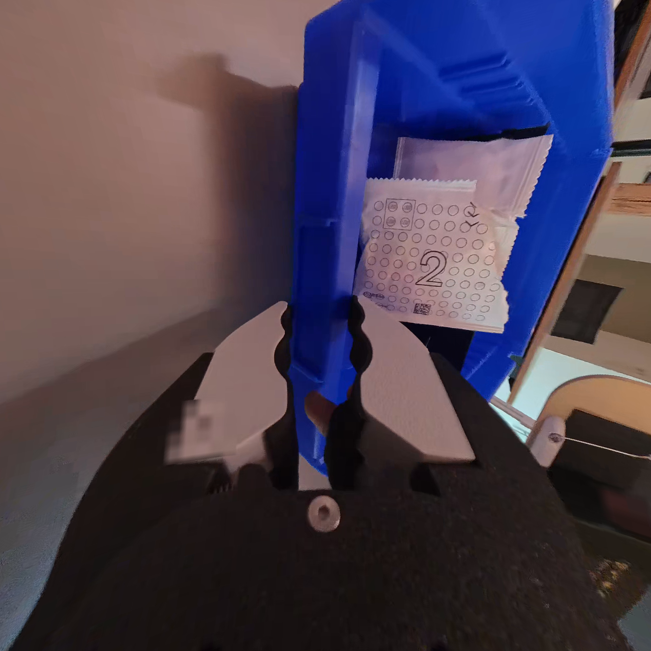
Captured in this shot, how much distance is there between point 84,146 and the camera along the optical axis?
86mm

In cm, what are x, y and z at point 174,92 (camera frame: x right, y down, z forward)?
(-5.4, -8.3, 9.7)

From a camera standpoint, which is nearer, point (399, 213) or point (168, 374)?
point (168, 374)

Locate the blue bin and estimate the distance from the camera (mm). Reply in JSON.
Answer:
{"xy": [327, 176], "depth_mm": 104}

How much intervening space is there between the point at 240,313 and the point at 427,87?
0.138 metres

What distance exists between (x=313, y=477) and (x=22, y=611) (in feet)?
0.656

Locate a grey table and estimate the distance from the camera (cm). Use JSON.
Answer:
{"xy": [123, 176], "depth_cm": 9.5}

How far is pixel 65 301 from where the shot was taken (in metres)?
0.096

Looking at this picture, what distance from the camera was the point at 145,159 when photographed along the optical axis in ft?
0.321

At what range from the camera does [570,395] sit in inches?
11.43

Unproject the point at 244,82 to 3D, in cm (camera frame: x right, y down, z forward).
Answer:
(-3.3, -9.9, 11.2)

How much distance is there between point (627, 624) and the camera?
31.4cm

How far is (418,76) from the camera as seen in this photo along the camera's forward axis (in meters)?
0.113

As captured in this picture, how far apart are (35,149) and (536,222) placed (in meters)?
0.368

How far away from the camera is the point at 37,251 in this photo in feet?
0.284

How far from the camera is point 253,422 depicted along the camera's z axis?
2.74 inches

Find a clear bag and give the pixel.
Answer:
[493,165]

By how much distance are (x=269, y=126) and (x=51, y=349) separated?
12.6 cm

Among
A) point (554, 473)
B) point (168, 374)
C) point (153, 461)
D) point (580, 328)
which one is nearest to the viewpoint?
point (153, 461)

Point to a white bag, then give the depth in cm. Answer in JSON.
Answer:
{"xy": [430, 260], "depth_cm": 17.2}
